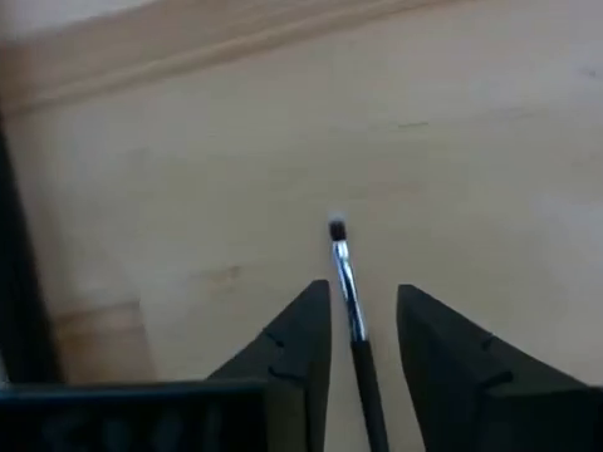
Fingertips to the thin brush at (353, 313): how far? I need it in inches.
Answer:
1.0 in.
